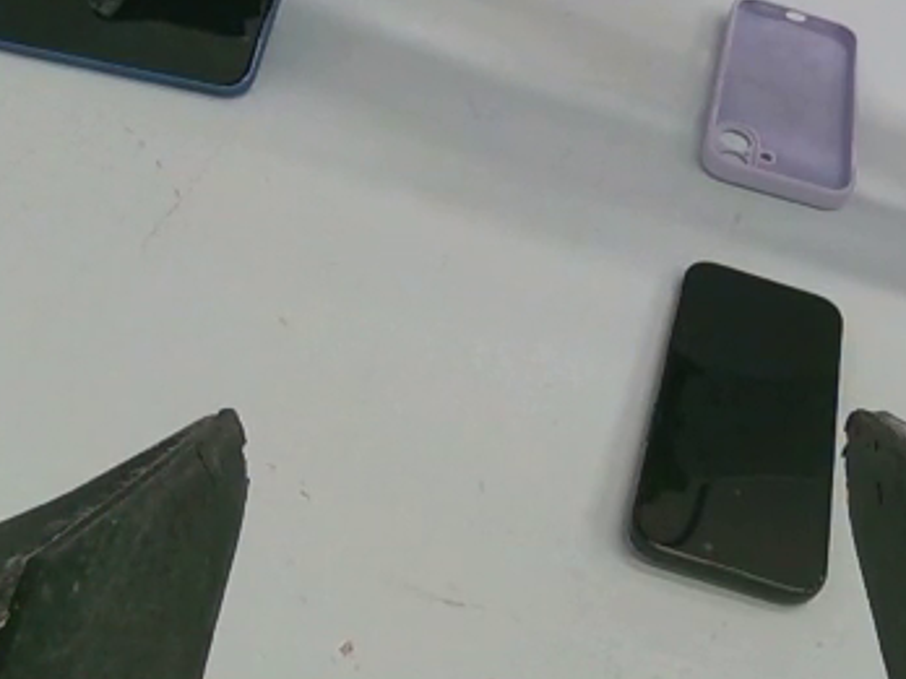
lateral correction for the lilac case at [782, 113] = right
the black phone at [740, 446] left/right of gripper = right
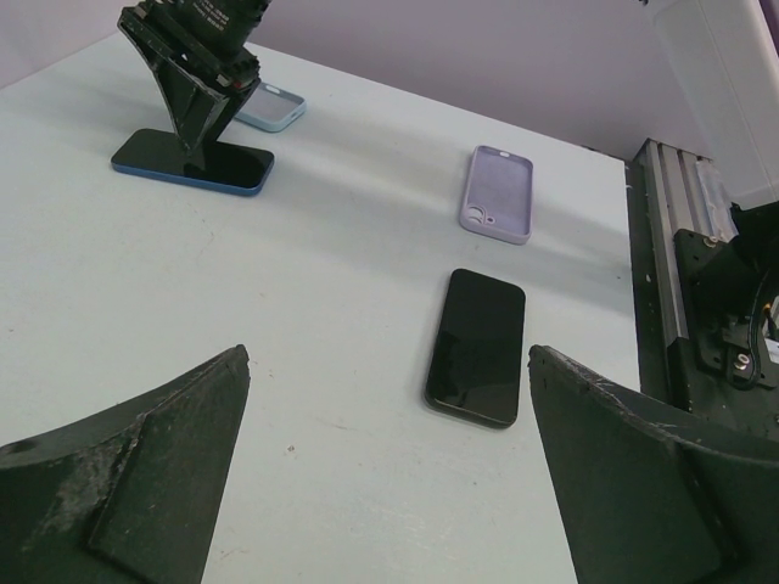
lateral correction for the blue phone at [231, 169] = left
the black phone at [477, 353] left/right of gripper = right
